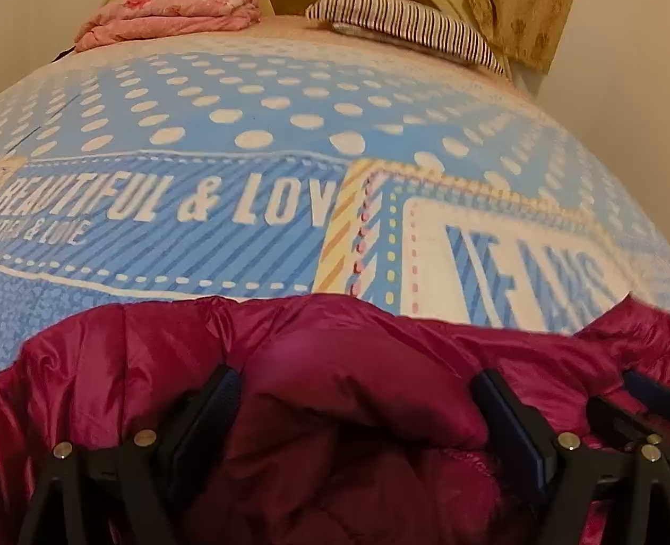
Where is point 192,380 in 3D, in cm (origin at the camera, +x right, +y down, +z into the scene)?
(-4.4, 3.3, 9.1)

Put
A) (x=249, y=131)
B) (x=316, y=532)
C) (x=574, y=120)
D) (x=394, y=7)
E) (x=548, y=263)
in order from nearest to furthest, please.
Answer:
(x=316, y=532) → (x=548, y=263) → (x=249, y=131) → (x=394, y=7) → (x=574, y=120)

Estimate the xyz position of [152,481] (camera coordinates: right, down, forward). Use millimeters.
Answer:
(-38, 42, 49)

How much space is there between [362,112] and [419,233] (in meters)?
0.189

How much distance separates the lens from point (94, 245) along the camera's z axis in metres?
0.140

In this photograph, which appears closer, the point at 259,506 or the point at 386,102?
the point at 259,506

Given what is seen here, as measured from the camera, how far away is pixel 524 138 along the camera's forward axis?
0.412 metres

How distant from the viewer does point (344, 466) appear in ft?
0.285

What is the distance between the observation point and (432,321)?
0.120m

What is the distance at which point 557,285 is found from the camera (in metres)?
0.189

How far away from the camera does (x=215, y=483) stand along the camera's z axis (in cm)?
7.3

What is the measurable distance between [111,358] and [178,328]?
0.026 metres

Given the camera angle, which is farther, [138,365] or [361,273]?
[361,273]

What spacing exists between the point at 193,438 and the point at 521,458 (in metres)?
0.084

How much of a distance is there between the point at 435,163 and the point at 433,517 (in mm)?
258

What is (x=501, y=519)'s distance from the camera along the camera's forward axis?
0.243 ft

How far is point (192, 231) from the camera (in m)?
0.160

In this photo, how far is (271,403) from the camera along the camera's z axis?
8.6 centimetres

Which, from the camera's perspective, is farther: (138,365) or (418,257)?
(418,257)

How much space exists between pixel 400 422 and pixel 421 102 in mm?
419

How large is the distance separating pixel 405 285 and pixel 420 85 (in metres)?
0.456

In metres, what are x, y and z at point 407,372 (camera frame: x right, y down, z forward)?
(0.021, 0.030, 0.093)

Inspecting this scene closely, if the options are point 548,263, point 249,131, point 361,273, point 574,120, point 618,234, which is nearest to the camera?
point 361,273
